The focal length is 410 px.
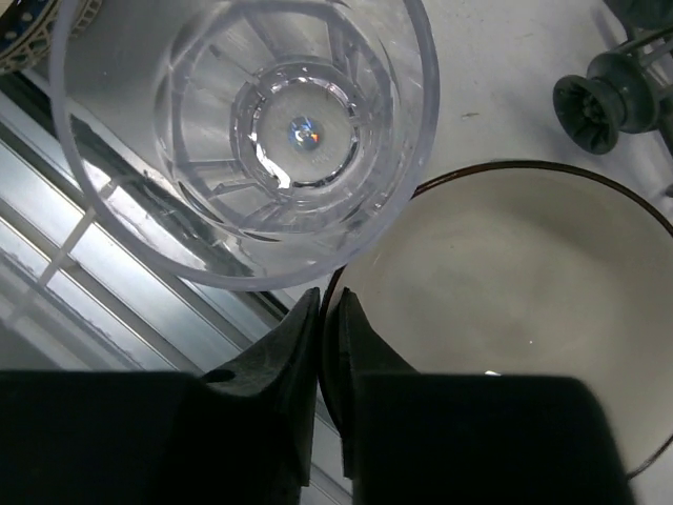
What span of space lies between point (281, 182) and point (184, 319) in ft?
0.258

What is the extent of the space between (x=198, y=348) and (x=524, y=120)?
175mm

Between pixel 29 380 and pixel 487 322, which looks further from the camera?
pixel 487 322

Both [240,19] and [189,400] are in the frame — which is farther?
[240,19]

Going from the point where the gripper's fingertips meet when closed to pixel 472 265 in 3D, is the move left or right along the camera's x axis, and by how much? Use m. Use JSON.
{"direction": "right", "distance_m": 0.058}

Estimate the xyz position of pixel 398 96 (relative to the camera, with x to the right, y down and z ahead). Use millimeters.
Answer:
(22, -63, 168)

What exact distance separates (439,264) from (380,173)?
46 mm

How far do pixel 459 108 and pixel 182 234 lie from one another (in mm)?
131

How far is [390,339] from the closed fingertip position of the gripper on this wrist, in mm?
39

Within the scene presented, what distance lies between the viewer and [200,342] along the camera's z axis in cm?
19.4

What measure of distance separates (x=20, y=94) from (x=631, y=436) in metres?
0.277

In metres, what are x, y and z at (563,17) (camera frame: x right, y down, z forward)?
(0.085, -0.090, 0.159)

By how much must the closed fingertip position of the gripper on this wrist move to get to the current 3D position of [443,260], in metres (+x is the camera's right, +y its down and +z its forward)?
(0.046, -0.014, 0.023)

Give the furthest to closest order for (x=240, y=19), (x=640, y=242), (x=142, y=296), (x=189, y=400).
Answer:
(x=142, y=296) → (x=240, y=19) → (x=640, y=242) → (x=189, y=400)

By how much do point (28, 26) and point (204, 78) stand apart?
0.061m

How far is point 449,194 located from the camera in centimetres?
14.8

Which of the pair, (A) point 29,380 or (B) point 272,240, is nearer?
(A) point 29,380

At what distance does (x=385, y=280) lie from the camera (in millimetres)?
169

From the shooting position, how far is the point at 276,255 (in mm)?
184

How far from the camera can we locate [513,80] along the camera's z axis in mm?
164

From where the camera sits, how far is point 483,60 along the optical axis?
0.537ft

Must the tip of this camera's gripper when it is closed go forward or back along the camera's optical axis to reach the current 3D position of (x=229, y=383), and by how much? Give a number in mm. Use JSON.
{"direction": "back", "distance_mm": 82}

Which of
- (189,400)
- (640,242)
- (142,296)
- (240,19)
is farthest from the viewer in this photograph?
(142,296)

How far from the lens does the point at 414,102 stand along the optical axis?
0.552 feet

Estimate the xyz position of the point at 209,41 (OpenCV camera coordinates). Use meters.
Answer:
(-0.056, -0.086, 0.170)

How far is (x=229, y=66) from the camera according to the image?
0.171 m

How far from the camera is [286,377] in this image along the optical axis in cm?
7.5
